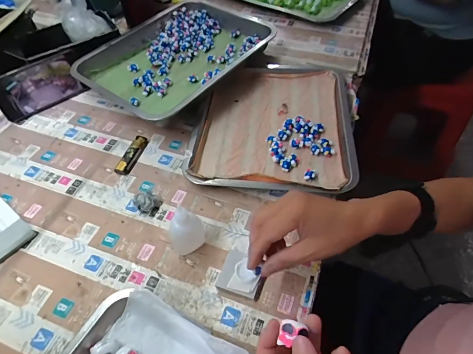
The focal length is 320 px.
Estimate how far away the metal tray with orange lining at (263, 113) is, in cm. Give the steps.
Edge pixels: (182, 162), (357, 162)
Physical span ≈ 31.1 cm
Span in the image = 357 - 182 = 175 px
Distance from the camera = focal length × physical span / span in the image = 320 × 31.1 / 175 = 56.9 cm
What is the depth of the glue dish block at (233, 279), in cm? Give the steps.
Edge pixels: (222, 266), (264, 283)
Physical span ≈ 5.6 cm
Span in the image = √((264 - 222)² + (283 - 266)²) = 45 px
Distance from the camera = focal length × physical span / span in the image = 320 × 5.6 / 45 = 39.8 cm
